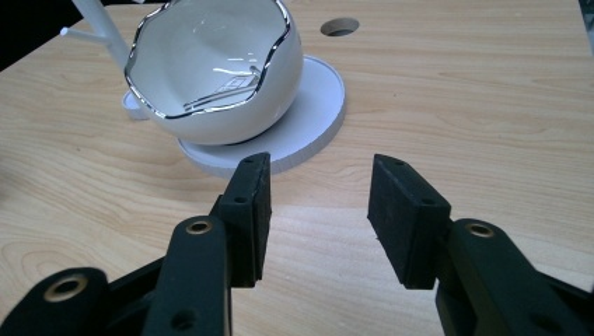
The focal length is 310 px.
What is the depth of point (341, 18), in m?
0.41
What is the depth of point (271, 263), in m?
0.20
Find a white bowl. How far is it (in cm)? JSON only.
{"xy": [215, 65], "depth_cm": 28.6}
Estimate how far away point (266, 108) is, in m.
0.22
